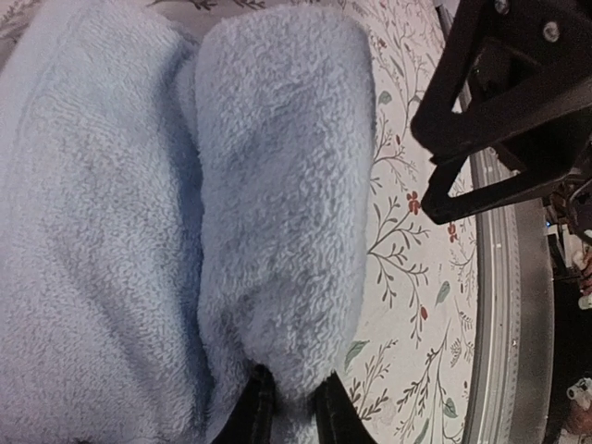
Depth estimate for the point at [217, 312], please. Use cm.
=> Around 8.8 centimeters
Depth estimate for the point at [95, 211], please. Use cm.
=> Around 8.3 centimeters
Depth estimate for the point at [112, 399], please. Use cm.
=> Around 7.4 centimeters
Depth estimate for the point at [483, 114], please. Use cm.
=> Around 7.9 centimeters
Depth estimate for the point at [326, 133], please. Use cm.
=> Around 8.4 centimeters
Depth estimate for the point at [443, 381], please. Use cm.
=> Around 19.9 centimeters
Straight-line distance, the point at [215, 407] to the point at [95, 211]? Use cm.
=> Around 7.5 centimeters
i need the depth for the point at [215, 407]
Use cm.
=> Around 9.1 centimeters
